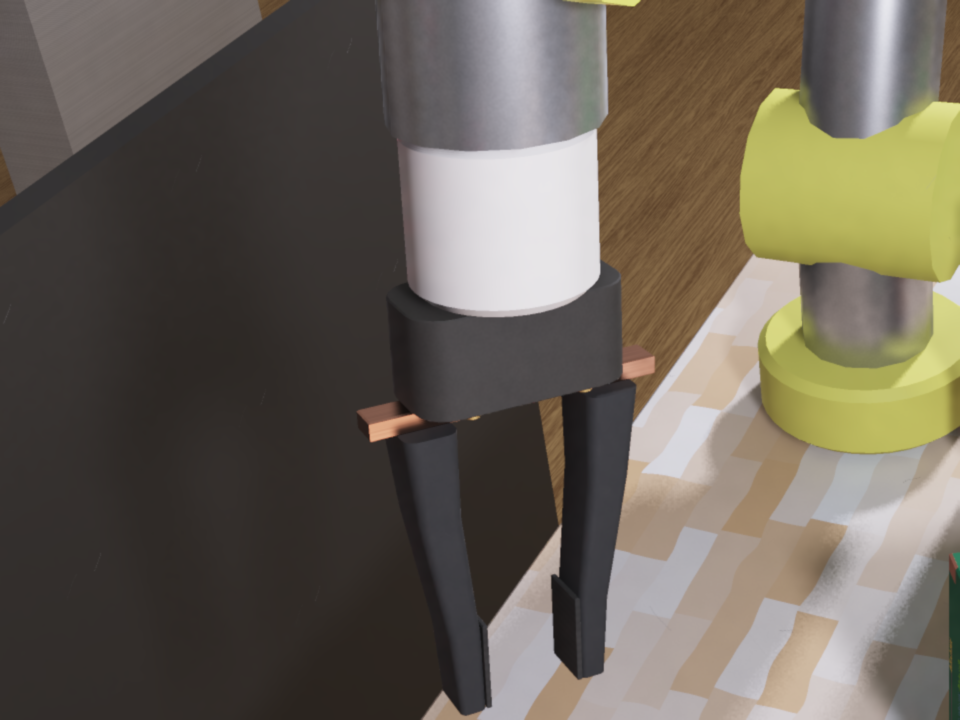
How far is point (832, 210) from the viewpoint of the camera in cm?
68.6

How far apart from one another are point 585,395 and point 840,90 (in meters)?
0.270

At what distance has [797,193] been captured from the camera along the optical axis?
0.691m

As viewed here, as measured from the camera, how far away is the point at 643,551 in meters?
0.707

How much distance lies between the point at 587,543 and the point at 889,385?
0.917 feet

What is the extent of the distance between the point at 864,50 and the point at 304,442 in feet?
1.402

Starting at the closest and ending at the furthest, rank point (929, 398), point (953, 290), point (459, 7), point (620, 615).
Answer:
point (459, 7) < point (620, 615) < point (929, 398) < point (953, 290)

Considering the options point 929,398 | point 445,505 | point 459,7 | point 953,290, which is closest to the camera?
point 459,7

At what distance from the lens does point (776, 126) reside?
2.295ft

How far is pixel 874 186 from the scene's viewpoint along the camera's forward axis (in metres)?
0.674

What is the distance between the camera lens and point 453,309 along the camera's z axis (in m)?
0.432

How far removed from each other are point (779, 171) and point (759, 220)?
0.078 ft

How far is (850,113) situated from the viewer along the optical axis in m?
0.679

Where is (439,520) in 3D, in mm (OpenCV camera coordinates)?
(-11, 44, 459)

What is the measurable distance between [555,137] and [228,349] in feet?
1.653

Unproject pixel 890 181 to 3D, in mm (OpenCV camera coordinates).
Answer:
(166, -72, 671)

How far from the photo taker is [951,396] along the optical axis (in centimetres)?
72.6

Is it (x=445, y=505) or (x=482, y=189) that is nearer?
(x=482, y=189)

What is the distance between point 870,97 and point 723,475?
0.179 meters

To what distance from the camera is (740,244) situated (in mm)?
2686

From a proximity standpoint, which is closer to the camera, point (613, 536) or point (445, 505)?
point (445, 505)

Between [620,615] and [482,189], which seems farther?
[620,615]

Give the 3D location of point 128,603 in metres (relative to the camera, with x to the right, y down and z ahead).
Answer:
(-0.179, 0.124, 0.846)
